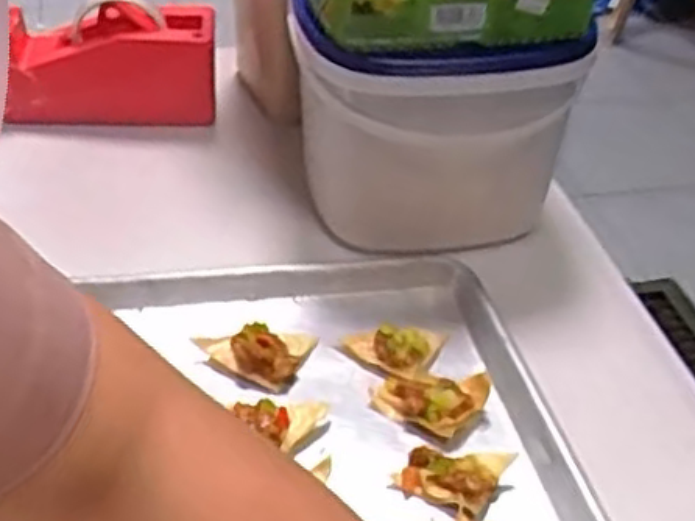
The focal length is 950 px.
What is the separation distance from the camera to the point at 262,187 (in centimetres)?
88.1

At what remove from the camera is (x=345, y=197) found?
77.1 cm

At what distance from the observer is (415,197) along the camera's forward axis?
0.74 m

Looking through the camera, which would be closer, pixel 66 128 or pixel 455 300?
pixel 455 300

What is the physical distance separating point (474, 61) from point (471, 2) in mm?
41

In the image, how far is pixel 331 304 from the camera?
0.73 m

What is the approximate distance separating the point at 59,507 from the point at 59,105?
712 mm

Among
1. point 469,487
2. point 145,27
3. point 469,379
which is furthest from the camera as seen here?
point 145,27

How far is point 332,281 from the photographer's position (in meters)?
0.74

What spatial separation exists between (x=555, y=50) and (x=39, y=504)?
52.9 centimetres

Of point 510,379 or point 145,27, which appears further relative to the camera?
point 145,27

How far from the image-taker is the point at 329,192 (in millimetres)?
776

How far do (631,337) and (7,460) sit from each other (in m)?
0.55

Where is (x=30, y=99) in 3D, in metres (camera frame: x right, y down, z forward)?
(-0.308, -0.157, 0.903)

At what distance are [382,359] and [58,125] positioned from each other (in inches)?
17.49

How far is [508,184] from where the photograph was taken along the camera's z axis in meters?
0.73

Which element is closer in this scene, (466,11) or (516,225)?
(466,11)

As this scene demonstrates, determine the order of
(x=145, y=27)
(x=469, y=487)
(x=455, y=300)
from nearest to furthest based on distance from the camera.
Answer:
(x=469, y=487), (x=455, y=300), (x=145, y=27)

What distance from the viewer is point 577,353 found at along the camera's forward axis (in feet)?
2.31

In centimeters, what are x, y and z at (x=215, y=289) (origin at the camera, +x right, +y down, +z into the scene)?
(-10.1, 2.2, 72.5)

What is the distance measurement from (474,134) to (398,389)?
193 millimetres

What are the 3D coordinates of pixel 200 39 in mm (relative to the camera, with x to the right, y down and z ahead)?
(-138, -207, 885)

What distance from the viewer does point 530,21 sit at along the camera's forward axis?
68.4 centimetres
